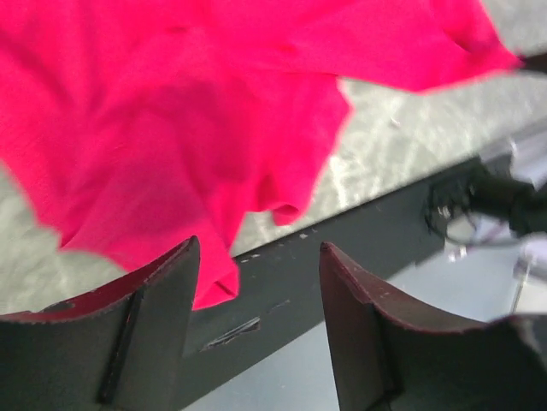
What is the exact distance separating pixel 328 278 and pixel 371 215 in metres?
0.25

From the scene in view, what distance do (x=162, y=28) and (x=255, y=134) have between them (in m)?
0.08

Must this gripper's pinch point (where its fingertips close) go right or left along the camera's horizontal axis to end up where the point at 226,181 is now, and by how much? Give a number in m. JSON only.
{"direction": "left", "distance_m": 0.025}

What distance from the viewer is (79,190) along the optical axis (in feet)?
0.60

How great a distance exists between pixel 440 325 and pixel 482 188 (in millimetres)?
446

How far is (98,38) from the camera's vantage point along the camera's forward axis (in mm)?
162

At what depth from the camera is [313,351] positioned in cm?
38.5

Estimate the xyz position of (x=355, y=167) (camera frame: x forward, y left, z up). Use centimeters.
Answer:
(32.8, -8.2, 3.9)

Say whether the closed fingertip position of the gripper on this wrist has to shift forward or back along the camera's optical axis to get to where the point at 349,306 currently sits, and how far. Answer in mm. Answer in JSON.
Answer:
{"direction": "back", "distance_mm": 57}

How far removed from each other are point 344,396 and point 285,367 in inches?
11.42

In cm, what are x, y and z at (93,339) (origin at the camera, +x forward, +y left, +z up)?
(6.3, 3.4, -2.5)

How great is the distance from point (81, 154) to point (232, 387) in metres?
0.26

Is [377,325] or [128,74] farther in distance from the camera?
[128,74]

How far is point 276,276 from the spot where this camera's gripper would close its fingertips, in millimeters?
168

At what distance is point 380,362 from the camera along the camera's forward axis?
0.215 ft

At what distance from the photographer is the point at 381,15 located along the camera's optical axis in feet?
0.86

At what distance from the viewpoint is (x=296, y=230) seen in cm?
31.1

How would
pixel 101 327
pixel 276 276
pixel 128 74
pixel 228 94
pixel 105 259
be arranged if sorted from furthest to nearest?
pixel 276 276
pixel 105 259
pixel 228 94
pixel 128 74
pixel 101 327

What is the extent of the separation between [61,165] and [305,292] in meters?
0.24

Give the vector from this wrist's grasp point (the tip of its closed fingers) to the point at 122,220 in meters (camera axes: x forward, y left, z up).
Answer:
(0.038, 0.078, 0.010)

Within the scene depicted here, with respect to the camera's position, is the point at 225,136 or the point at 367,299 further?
the point at 225,136

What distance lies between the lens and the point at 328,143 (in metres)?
0.27

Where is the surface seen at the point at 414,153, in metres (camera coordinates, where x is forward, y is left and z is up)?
(0.374, -0.159, 0.061)

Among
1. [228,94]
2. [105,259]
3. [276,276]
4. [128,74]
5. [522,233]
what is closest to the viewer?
[128,74]

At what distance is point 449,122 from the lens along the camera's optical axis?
39.5 centimetres

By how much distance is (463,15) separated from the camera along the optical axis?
0.32 m

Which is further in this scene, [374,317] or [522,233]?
[522,233]
